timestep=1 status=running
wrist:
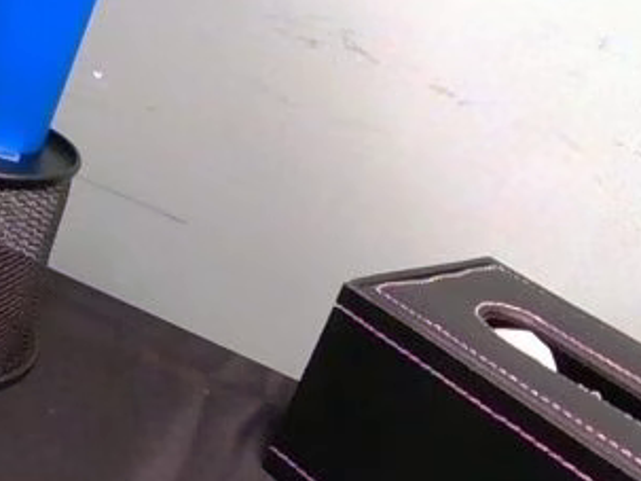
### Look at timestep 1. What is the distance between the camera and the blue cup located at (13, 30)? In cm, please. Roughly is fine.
roughly 30 cm

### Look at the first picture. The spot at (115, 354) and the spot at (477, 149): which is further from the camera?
the spot at (477, 149)

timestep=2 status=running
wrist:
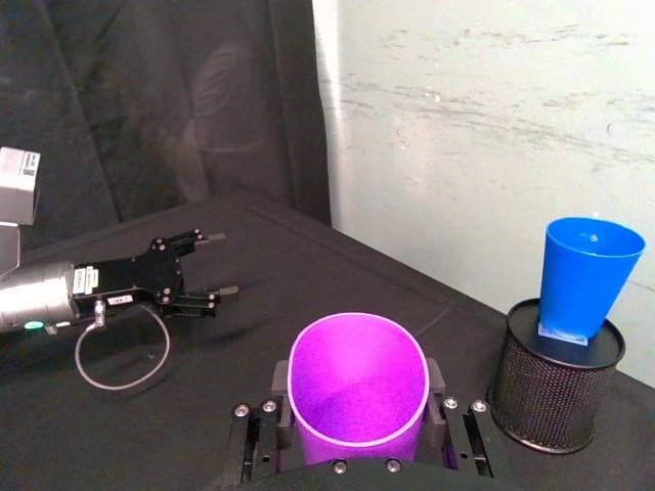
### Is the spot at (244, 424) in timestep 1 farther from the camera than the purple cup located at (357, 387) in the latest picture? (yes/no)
yes

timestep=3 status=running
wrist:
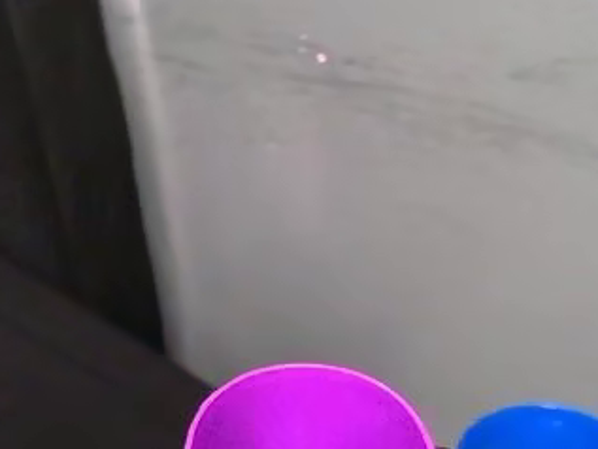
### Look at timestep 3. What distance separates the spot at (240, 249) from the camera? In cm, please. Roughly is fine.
roughly 97 cm

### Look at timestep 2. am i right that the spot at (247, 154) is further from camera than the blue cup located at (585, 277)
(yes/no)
yes

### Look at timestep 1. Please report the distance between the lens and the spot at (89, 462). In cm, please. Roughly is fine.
roughly 32 cm

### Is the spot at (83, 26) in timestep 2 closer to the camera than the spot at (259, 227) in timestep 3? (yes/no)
yes

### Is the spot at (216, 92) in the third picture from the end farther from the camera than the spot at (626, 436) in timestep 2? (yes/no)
yes

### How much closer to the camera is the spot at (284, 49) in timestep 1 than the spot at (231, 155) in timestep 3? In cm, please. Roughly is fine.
26 cm

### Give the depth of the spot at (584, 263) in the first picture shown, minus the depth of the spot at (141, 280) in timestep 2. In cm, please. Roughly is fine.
26 cm

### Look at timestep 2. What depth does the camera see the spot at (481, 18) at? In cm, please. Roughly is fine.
roughly 65 cm

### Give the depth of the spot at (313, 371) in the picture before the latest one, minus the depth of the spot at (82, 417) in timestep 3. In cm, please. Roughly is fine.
-38 cm

